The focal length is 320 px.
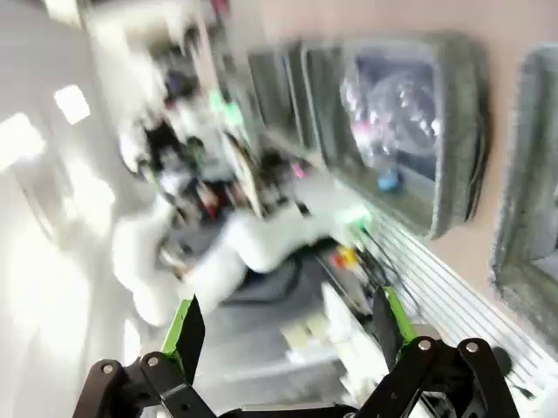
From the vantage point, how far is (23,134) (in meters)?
2.231

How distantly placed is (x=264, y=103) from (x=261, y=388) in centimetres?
310.8

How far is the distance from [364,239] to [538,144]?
71.5 cm

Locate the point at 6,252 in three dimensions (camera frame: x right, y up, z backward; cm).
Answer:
(-188.3, -25.7, -163.4)

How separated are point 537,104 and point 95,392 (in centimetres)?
30.8

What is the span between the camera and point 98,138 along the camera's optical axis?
472.0cm

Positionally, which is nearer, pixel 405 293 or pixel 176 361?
pixel 176 361

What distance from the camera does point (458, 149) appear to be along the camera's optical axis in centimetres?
27.9

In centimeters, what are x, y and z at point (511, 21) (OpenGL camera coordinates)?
(21.4, 17.8, -19.1)

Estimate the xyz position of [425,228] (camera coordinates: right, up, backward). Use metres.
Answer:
(0.179, -0.015, -0.356)

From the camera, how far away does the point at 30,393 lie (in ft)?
4.193

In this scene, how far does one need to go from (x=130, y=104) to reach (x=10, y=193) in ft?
14.062

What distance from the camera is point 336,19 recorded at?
46.8 cm

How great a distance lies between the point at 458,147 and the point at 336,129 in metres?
0.279

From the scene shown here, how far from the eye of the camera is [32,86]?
2.526 m

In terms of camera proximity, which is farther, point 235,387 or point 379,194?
point 235,387

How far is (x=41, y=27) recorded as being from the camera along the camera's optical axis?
2.803 metres

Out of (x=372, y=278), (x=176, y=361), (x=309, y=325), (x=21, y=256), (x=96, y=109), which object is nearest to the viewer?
(x=176, y=361)

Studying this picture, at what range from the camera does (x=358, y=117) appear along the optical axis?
1.385 feet

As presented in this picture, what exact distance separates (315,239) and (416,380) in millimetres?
836

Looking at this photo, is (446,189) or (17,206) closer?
(446,189)

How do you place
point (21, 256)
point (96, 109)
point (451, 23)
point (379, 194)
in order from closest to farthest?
point (451, 23) → point (379, 194) → point (21, 256) → point (96, 109)

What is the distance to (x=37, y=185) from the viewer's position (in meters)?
2.340
